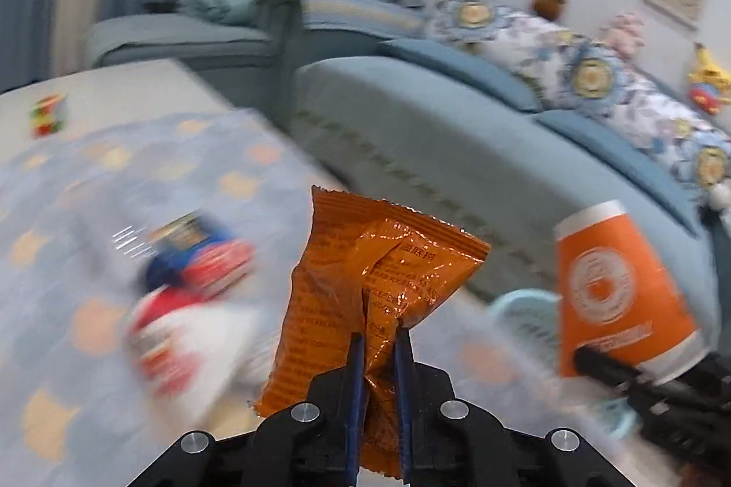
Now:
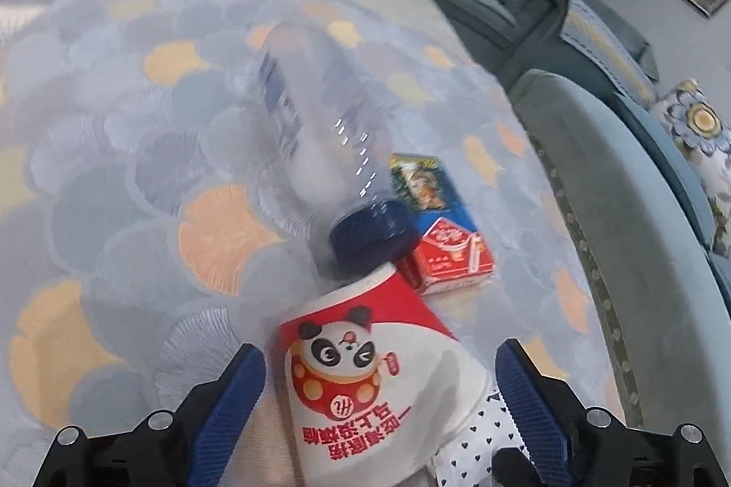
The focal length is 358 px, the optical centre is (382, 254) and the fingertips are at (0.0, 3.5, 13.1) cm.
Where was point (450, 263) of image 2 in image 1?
[217, 268]
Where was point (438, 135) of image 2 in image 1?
[202, 190]
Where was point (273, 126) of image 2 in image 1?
[93, 255]
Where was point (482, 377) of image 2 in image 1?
[244, 318]
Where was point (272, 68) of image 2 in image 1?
[79, 221]
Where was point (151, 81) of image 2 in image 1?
[21, 268]
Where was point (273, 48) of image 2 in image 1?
[75, 207]
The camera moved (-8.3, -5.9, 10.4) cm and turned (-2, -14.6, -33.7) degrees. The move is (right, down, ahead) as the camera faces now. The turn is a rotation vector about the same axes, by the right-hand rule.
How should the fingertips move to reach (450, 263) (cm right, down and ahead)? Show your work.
Same point in image 1: (217, 268)
Lens distortion: too large to triangulate
Depth: about 18.9 cm
Right of the camera = (x - centre x) * depth / focal length = (450 - 382) * 18.9 / 358 = 3.6 cm
Down from the camera = (y - centre y) * depth / focal length = (263 - 254) * 18.9 / 358 = 0.5 cm
Offset = (right, down, depth) - fingertips = (3.6, 0.5, 18.9) - (0.0, 3.5, 13.1) = (3.6, -3.0, 5.8) cm
Is that point where the fingertips would close? no
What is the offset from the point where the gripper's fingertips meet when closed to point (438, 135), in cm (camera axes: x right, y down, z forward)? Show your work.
Same point in image 1: (202, 190)
Lens distortion: too large to triangulate
Depth: about 29.0 cm
Right of the camera: about 4.8 cm
Down from the camera: about -10.1 cm
Offset = (right, down, depth) - fingertips = (4.8, -10.1, 29.0) - (0.0, 3.5, 13.1) = (4.8, -13.6, 15.9) cm
Is that point where the fingertips would close? no
